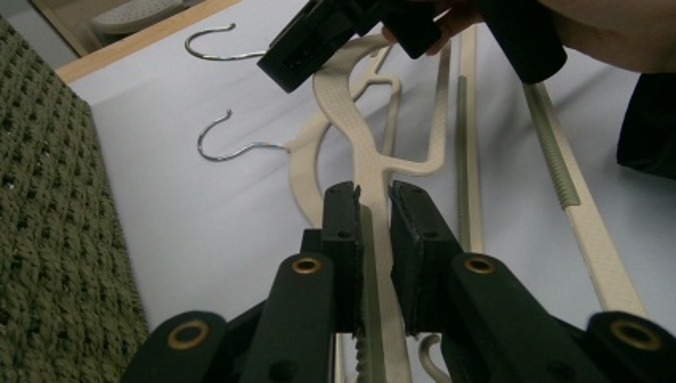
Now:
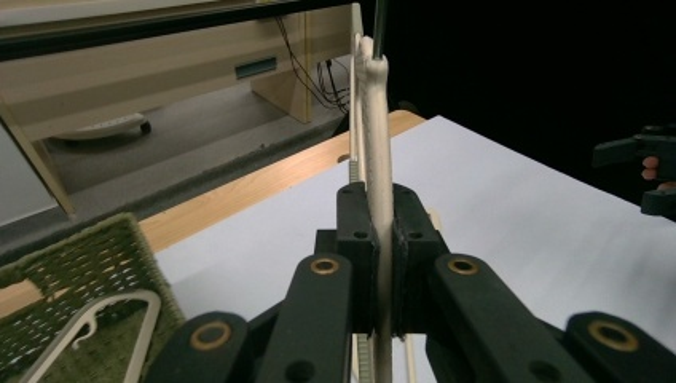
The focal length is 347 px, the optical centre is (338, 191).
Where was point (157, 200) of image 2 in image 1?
hidden
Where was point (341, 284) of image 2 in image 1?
on the gripper
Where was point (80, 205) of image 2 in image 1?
hidden
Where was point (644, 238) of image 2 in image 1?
out of view
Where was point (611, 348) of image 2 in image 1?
on the gripper
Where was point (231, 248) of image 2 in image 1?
[176, 61]
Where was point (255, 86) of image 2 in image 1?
out of view
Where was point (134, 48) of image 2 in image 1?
out of view
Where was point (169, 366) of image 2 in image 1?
on the gripper
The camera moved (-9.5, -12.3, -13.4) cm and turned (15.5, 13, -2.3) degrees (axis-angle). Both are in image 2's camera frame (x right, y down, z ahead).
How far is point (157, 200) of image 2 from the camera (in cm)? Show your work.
Same point in image 1: hidden, so can't triangulate
Estimated depth ~ 143.3 cm
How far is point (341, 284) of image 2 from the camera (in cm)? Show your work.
Same point in image 1: it moves with the camera, so can't triangulate
Estimated depth ~ 6.6 cm
